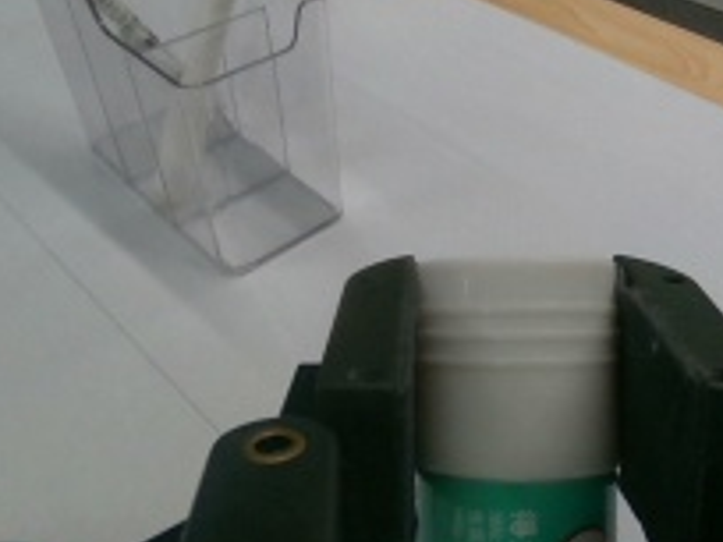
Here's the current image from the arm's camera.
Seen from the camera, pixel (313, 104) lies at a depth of 0.289 m.
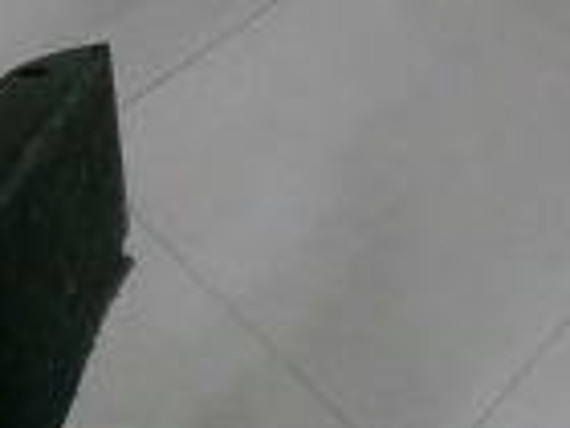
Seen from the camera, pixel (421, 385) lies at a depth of 0.155 m.
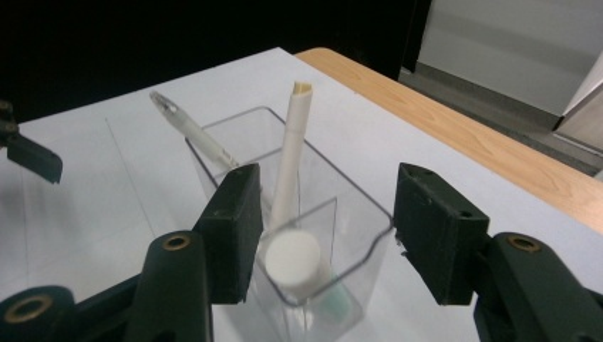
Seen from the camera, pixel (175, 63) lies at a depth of 0.792 m.
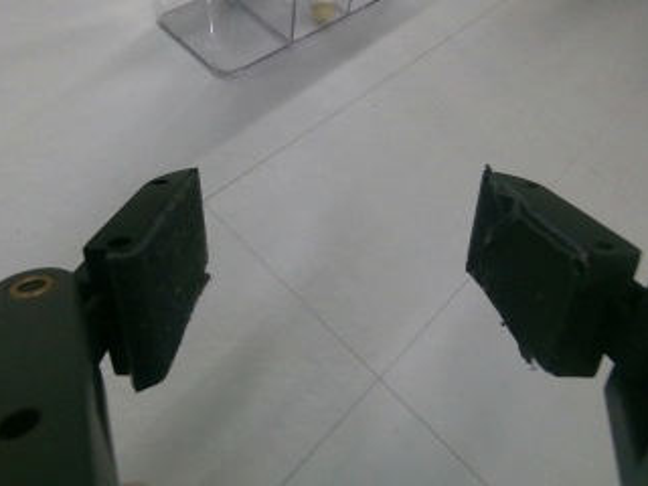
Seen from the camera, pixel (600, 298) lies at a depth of 0.078 m.
